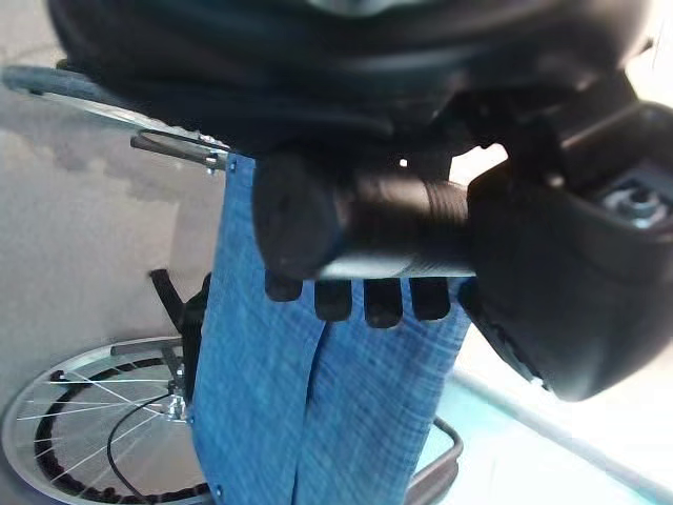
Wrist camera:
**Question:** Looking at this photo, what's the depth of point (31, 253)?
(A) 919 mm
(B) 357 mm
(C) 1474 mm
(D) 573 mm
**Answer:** (D)

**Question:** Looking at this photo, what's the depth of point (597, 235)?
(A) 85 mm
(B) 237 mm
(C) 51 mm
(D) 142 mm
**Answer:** (C)

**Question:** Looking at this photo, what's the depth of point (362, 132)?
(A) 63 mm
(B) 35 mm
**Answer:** (A)

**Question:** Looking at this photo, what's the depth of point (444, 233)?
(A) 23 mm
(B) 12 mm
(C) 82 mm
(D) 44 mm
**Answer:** (C)

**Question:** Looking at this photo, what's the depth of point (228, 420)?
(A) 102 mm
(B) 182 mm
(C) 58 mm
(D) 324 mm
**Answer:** (D)

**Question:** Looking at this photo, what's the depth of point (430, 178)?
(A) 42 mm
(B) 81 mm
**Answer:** (B)

